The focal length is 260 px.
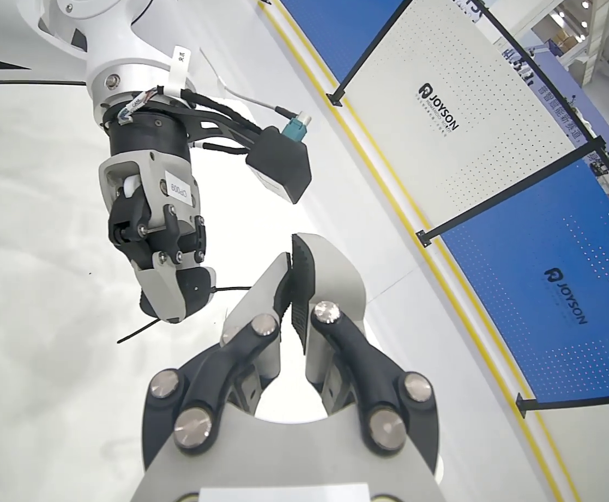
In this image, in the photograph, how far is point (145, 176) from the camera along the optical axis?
0.16 metres

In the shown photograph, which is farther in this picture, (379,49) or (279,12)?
(279,12)

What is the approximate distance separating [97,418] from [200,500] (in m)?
0.36

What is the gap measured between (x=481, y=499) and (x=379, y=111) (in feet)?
7.95

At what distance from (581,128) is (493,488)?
202.9cm

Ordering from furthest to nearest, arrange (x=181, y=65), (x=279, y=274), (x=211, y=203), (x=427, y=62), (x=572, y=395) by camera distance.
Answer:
(x=572, y=395)
(x=427, y=62)
(x=211, y=203)
(x=181, y=65)
(x=279, y=274)

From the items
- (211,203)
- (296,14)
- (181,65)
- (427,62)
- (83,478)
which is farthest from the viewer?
(296,14)

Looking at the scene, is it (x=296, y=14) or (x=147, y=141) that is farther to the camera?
(x=296, y=14)

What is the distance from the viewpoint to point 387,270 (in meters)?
1.58

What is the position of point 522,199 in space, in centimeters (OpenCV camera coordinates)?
(127.3, -29.6, 149.4)

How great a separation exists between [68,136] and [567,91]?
580.0cm

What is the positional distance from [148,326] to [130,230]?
261mm

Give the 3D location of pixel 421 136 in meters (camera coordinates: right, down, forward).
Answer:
(0.771, -0.744, 1.692)

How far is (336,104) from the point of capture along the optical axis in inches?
76.08

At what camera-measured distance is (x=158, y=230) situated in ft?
0.56

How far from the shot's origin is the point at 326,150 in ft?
5.54

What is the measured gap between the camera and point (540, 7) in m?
3.03

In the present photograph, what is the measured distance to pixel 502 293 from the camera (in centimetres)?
175.9

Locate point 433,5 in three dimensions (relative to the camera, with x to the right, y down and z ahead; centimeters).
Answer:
(76.1, -144.1, 138.5)

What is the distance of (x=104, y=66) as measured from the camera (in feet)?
0.52

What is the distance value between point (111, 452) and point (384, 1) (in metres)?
2.33

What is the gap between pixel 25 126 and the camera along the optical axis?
0.36m
